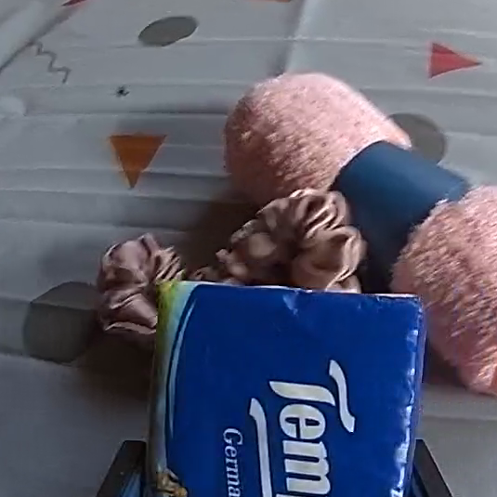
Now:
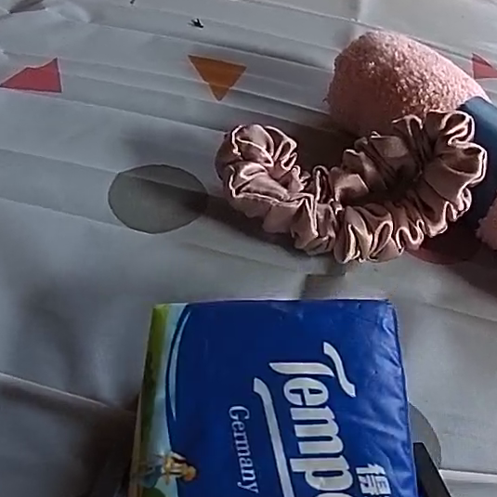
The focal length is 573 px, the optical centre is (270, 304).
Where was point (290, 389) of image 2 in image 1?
moved
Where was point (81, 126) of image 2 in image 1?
[5, 250]
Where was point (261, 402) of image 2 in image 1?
moved
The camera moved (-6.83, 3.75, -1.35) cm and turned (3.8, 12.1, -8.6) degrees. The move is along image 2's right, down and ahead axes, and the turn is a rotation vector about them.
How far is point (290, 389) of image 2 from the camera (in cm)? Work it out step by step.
In image 1: it moved, so can't triangulate
Depth ≈ 10.5 cm
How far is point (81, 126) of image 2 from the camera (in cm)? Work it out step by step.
In image 1: (5, 250)
Lens distortion: too large to triangulate
Depth ≈ 18.8 cm
